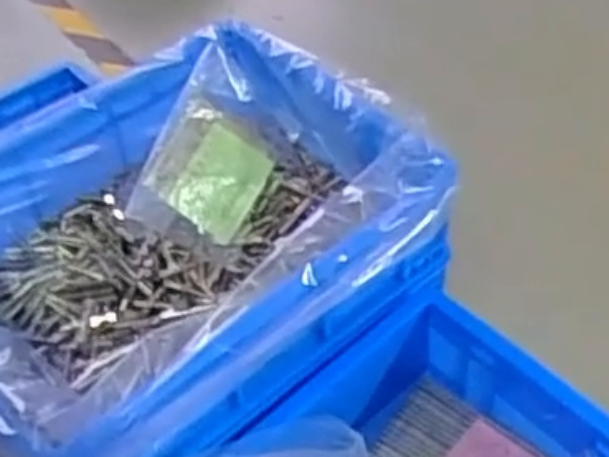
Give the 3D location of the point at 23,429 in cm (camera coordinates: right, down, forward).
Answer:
(-17.8, 13.1, 68.1)

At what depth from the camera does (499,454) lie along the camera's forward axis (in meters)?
0.84

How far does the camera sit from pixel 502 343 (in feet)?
2.76

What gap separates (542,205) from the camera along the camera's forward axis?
180.6 cm

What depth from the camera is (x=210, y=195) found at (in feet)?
2.88

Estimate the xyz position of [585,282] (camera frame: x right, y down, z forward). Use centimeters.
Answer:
(54.2, 10.4, 190.1)

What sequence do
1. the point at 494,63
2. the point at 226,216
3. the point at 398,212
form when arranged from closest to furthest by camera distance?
1. the point at 398,212
2. the point at 226,216
3. the point at 494,63

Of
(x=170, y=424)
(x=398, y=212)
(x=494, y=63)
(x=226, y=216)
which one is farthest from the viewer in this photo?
(x=494, y=63)

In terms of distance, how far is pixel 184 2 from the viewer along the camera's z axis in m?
1.69

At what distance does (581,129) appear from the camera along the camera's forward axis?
5.723 feet

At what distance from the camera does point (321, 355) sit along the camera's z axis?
837mm

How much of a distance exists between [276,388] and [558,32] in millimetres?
1005

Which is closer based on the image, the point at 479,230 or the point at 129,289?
the point at 129,289

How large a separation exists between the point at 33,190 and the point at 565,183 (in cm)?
113.4

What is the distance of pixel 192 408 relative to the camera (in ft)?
2.40

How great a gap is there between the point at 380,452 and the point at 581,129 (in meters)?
1.05

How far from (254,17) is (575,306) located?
81.1 centimetres

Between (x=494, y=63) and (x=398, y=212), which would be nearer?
(x=398, y=212)

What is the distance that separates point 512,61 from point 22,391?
3.756ft

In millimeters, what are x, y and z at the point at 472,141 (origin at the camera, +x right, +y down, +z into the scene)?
(292, -153, 1742)

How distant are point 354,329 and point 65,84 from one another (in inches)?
20.59

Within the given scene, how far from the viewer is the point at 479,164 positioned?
175.0cm

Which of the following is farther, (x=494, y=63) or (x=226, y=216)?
(x=494, y=63)
